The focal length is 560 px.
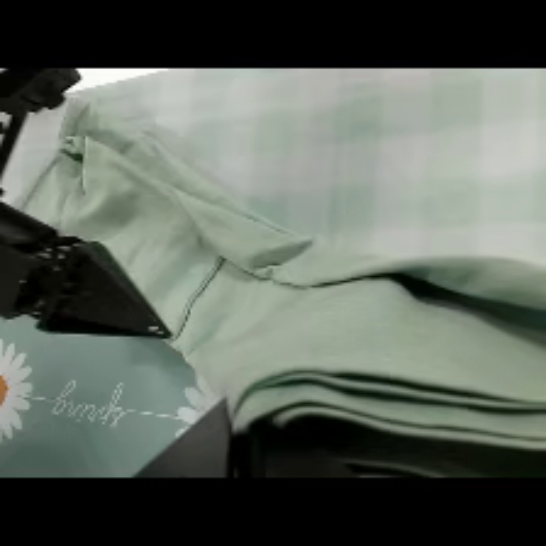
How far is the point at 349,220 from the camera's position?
1.510 ft

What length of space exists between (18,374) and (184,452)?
0.519 meters

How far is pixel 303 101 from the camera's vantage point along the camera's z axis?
0.499m

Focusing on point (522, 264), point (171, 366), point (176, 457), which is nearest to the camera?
point (176, 457)

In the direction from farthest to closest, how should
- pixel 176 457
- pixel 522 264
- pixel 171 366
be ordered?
pixel 171 366 > pixel 522 264 > pixel 176 457

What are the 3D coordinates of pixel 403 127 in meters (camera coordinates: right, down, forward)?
(0.134, -0.142, 0.451)

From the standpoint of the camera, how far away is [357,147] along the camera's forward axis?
1.534 feet

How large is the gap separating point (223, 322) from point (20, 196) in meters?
0.320

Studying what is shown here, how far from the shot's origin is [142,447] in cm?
51.9

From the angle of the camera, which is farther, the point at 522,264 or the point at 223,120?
the point at 223,120

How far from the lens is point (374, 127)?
46.3 centimetres

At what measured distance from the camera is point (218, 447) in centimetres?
14.8

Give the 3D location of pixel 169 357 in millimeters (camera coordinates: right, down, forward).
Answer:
(-63, 49, 520)

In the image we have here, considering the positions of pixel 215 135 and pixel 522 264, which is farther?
pixel 215 135

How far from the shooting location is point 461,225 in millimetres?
416

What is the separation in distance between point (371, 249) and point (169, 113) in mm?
260

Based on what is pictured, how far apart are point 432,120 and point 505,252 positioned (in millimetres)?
121

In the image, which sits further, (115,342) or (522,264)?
(115,342)

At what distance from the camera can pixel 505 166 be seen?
409 millimetres

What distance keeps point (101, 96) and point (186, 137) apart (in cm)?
13.4

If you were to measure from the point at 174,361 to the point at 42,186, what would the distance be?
0.893 ft

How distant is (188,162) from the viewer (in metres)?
0.546

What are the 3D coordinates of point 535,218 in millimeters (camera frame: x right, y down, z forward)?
(209, -60, 393)
